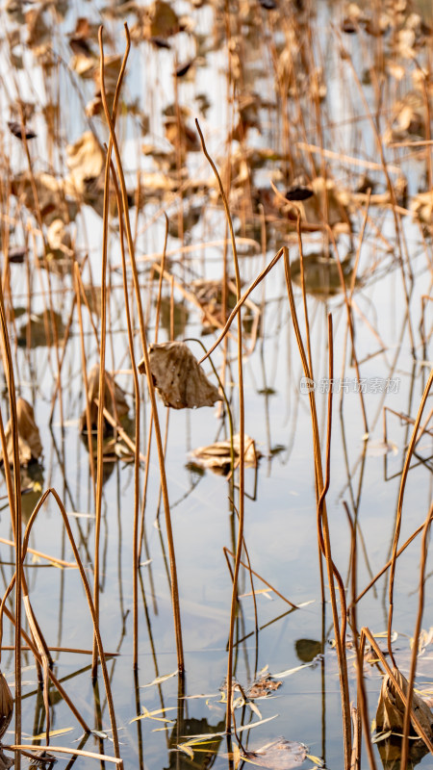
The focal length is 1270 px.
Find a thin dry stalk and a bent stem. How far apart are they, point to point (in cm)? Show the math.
Thin dry stalk: pixel (101, 346), depth ≈ 167.5 cm
Bent stem: pixel (147, 374), depth ≈ 167.6 cm
Offset across the image ≈ 7.2 cm
Depth offset = 167.6 − 167.5 = 0.1 cm
Straight-line distance = √(offset across the image² + depth offset²) = √(7.2² + 0.1²) = 7.2 cm
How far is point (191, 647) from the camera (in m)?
1.891
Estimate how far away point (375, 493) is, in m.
2.359
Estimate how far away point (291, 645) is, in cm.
187.2
